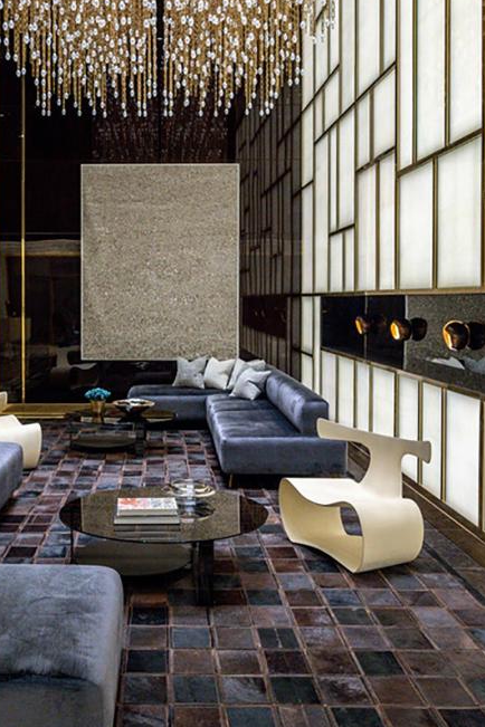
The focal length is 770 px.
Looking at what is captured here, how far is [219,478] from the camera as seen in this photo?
582 centimetres

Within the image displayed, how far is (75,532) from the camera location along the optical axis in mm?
4000

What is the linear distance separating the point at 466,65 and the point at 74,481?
3748mm

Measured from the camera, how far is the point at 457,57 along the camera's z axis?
157 inches

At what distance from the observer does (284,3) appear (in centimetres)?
526

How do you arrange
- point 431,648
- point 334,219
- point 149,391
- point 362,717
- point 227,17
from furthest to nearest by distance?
point 149,391 → point 334,219 → point 227,17 → point 431,648 → point 362,717

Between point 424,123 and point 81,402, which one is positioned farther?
point 81,402

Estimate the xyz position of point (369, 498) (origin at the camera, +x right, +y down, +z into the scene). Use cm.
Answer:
(61, 65, 409)

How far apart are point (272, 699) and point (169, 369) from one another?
6069 millimetres

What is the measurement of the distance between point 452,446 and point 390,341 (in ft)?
3.14

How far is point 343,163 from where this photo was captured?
637cm

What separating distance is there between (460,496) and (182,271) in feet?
16.5

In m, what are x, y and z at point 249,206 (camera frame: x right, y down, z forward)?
(0.07, -1.81, 8.67)

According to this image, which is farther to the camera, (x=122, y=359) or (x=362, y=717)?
(x=122, y=359)

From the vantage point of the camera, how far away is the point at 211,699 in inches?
110

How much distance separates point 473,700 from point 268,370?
4.92m

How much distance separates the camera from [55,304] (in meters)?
8.64

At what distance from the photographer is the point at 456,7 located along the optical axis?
13.0 ft

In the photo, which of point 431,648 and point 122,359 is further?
point 122,359

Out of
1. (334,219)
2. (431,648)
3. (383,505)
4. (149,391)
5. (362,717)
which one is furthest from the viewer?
(149,391)

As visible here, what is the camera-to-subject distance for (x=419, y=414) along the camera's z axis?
5.03 metres

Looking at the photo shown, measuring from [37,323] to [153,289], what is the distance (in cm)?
139

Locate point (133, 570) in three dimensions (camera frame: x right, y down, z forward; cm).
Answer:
(-53, 95, 377)
